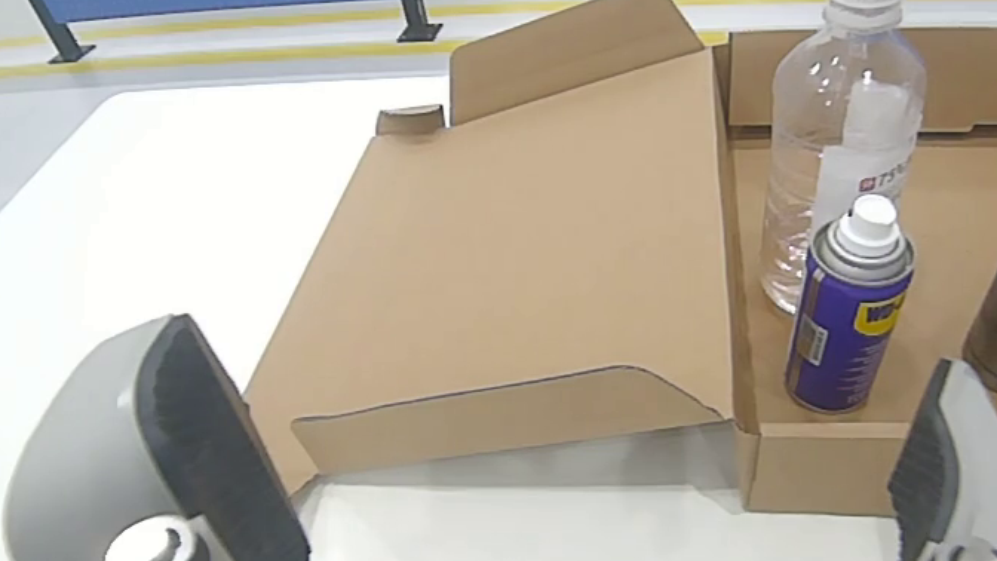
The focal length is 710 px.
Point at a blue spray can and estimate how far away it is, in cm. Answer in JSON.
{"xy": [859, 264], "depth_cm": 28.8}
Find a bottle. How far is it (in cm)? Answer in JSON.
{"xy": [846, 97], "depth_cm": 30.0}
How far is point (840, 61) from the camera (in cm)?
29.8
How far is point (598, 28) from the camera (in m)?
0.493
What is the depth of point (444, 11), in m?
2.549
